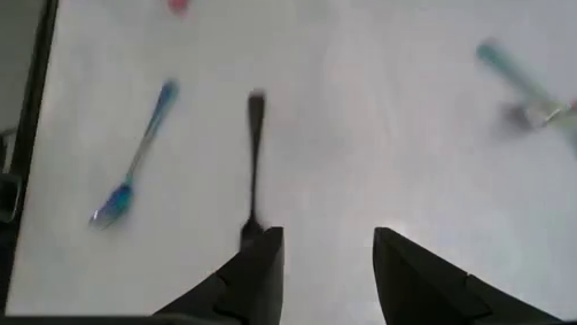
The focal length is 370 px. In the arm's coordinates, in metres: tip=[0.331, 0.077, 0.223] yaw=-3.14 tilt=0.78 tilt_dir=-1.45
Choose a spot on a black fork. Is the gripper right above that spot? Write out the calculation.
Black fork: at (254, 168)
Spot straight below the gripper: (339, 308)
Offset right in the picture ≈ -0.083 m
Offset up in the picture ≈ 0.137 m
Picture right, in the arm's axes = (cos(yaw), sin(yaw)) = (cos(-3.14), sin(-3.14)) = (-1.000, -0.002)
Picture up, in the arm's axes = (-sin(yaw), cos(yaw)) = (0.002, -1.000)
Move = offset right × picture right + offset up × picture up = -0.083 × (-1.000, -0.002) + 0.137 × (0.002, -1.000) = (0.083, -0.137) m
Goal = tip + move = (0.331, 0.077) + (0.083, -0.137) = (0.414, -0.060) m
Distance to move = √(0.083² + (-0.137)²) = 0.160 m
Lined up (within 0.02 m)? 0.160 ≥ 0.02, so no
